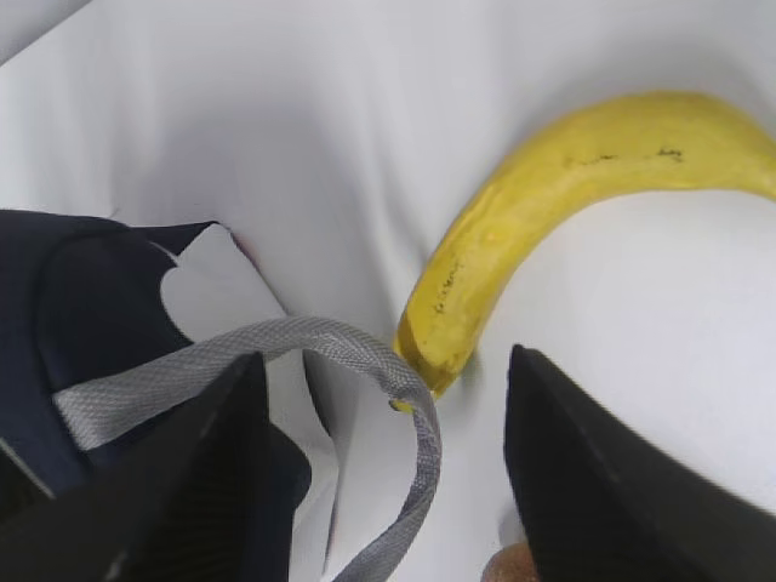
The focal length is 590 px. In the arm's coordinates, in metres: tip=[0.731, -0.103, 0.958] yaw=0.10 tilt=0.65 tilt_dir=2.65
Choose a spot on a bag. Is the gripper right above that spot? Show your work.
Bag: pixel (149, 466)
Going straight down, the gripper lands at: (578, 301)
Offset right in the image ≈ -0.005 m
Offset up in the image ≈ 0.003 m
Image right, in the arm's axes = (cos(yaw), sin(yaw)) = (cos(0.10), sin(0.10)) = (0.995, 0.100)
Image up, in the arm's axes = (-sin(yaw), cos(yaw)) = (-0.100, 0.995)
Move = offset right · image right + offset up · image up = -0.005 · (0.995, 0.100) + 0.003 · (-0.100, 0.995) = (-0.005, 0.002) m
New position = tip + move = (0.731, -0.103) + (-0.005, 0.002) = (0.726, -0.101) m
Length of the move = √((-0.005)² + 0.002²) = 0.005 m
Lined up (within 0.02 m)? 0.005 < 0.02, so yes
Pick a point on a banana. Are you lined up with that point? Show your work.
Banana: pixel (667, 140)
Going straight down, the gripper lands at: (578, 301)
Offset right in the image ≈ 0.036 m
Offset up in the image ≈ 0.063 m
Image right, in the arm's axes = (cos(yaw), sin(yaw)) = (cos(0.10), sin(0.10)) = (0.995, 0.100)
Image up, in the arm's axes = (-sin(yaw), cos(yaw)) = (-0.100, 0.995)
Move = offset right · image right + offset up · image up = 0.036 · (0.995, 0.100) + 0.063 · (-0.100, 0.995) = (0.030, 0.066) m
New position = tip + move = (0.731, -0.103) + (0.030, 0.066) = (0.761, -0.037) m
Length of the move = √(0.030² + 0.066²) = 0.072 m
Lined up (within 0.02 m)? 0.072 ≥ 0.02, so no
